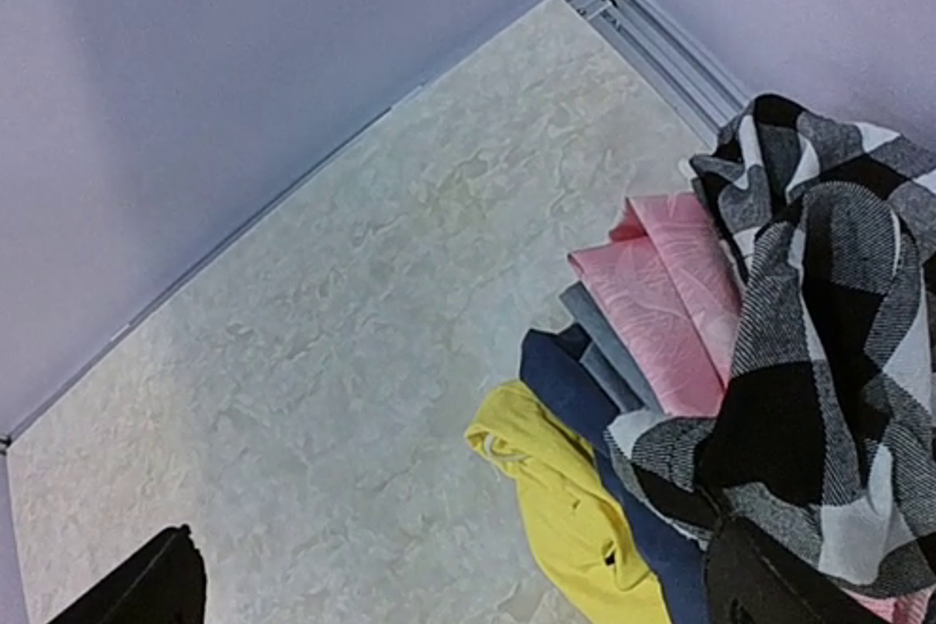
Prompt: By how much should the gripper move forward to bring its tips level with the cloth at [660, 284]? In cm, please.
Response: 21.1 cm

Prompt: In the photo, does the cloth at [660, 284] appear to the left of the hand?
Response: no

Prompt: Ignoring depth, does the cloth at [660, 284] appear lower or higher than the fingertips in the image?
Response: higher

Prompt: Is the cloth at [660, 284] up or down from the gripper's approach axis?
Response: down

